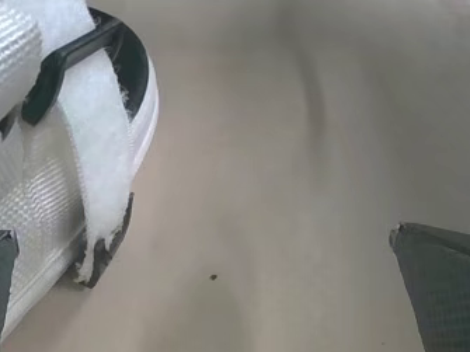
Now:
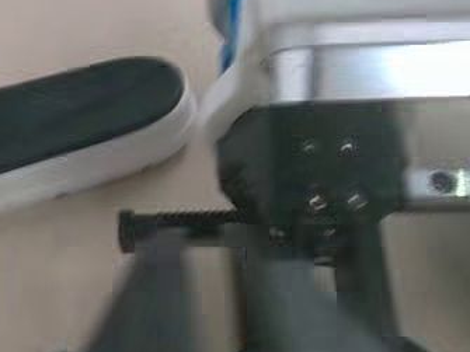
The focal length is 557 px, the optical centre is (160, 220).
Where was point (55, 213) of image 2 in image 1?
out of view
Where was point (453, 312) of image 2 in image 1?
[217, 51]
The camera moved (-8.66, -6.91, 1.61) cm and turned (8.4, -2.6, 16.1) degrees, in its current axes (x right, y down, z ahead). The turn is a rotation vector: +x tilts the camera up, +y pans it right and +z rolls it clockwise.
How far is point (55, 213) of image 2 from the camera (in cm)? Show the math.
In image 1: out of view, so can't triangulate
Depth by eye ≈ 26.9 cm
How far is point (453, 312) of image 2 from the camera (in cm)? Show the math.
In image 1: (217, 51)
Lens distortion: small
Without the rotation = (217, 51) rotated by (-8.4, 2.6, -16.1) degrees = (203, 123)
Parallax in x = 203 − 453 = -250 px
Pixels from centre = 203 − 160 = 43 px
Depth = (focal length × move right − pixels from centre × move ahead) / parallax = (557 × (-8.66) − 43 × 1.61) / (-250) = (-4823.62 − 69.23) / (-250) = -4892.85 / (-250) = 19.6 cm
